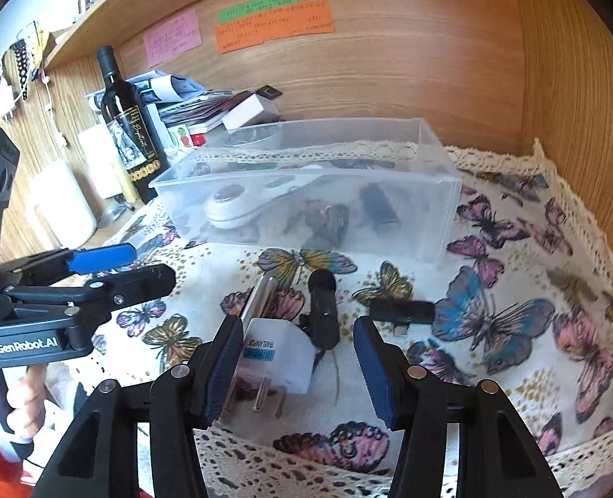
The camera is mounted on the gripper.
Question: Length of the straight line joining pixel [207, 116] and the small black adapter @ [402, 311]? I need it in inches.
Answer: 15.3 inches

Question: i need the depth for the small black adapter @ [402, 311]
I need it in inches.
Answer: 5.9 inches

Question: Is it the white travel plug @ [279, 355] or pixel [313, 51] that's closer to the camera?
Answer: the white travel plug @ [279, 355]

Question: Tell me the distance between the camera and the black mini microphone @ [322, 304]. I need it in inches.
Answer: 5.8 inches

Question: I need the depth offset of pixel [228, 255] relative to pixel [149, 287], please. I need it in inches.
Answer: 4.1 inches

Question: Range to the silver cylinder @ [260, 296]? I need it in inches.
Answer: 6.6 inches

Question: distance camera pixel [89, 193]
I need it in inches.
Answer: 14.4 inches

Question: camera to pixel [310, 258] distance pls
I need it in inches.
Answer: 8.0 inches

